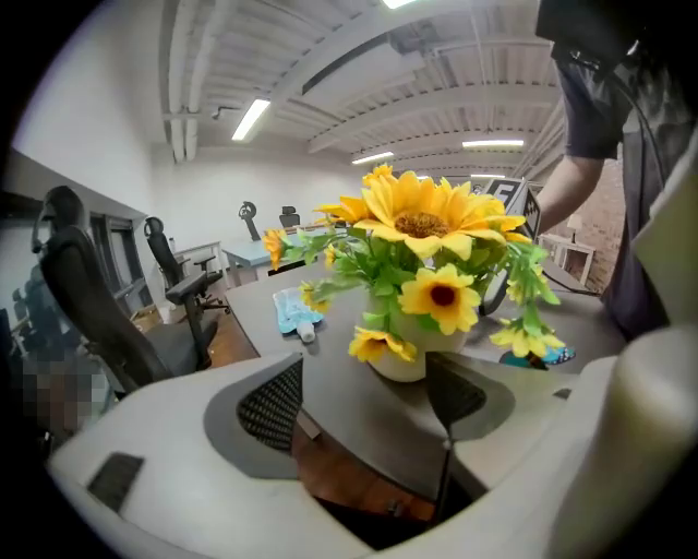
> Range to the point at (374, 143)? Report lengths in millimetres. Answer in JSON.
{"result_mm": 3844}
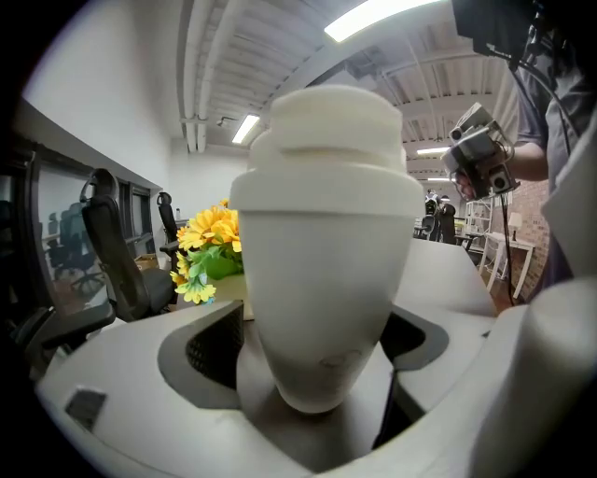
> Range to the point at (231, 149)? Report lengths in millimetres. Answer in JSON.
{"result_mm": 3154}
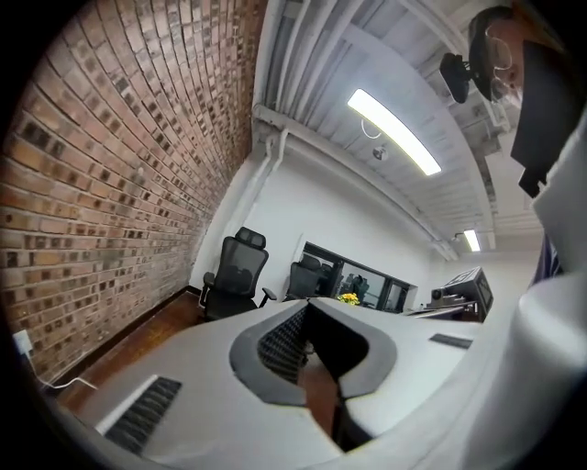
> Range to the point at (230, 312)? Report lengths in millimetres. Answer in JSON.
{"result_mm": 945}
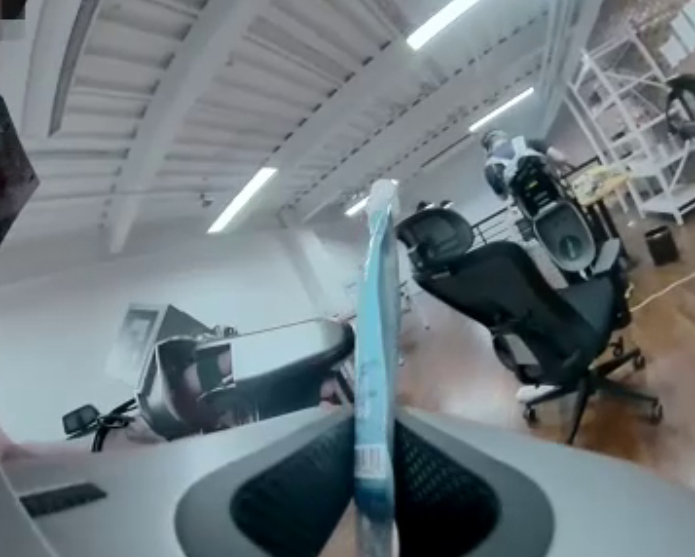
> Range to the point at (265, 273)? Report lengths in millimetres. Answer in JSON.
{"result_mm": 4536}
